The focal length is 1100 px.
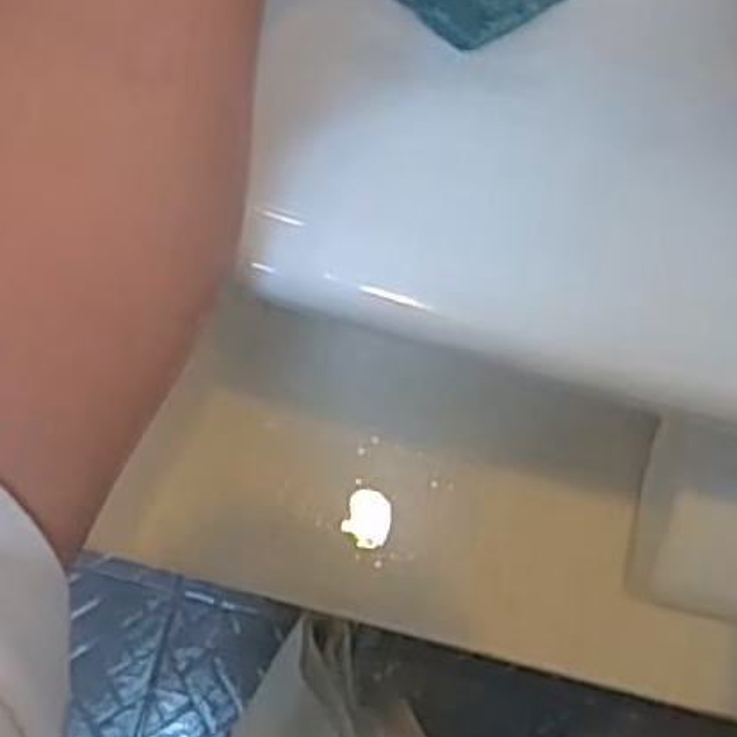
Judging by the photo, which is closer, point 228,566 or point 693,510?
point 693,510

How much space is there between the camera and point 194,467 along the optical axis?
1.345 feet

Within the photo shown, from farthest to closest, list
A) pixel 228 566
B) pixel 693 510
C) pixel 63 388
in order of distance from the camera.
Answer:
pixel 228 566 > pixel 693 510 > pixel 63 388

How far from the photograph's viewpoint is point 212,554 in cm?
41.1

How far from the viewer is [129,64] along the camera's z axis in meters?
0.205

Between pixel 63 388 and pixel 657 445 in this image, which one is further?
pixel 657 445

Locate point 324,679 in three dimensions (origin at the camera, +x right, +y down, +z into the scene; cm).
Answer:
(-2.2, 15.0, 54.3)

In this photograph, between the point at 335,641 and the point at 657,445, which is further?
the point at 335,641

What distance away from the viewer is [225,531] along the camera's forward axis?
1.355 ft

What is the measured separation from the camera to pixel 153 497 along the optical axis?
0.404 m

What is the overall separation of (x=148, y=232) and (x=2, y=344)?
0.036 m

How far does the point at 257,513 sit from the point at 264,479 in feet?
0.042

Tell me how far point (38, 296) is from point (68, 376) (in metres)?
0.017

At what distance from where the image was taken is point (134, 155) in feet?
0.679

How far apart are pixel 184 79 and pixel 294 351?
21.1 centimetres

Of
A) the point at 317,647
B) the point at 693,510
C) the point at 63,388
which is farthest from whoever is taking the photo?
the point at 317,647

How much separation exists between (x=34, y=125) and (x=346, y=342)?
230 millimetres

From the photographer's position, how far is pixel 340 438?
0.421 meters

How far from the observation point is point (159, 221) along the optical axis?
21.3cm

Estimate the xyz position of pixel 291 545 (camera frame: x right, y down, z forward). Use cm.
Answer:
(-3.0, 6.6, 41.8)

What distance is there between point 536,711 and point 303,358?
36.97 inches

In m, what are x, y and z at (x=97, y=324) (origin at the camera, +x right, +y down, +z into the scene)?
(-0.052, -0.008, 0.209)

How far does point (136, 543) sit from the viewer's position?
1.314 ft
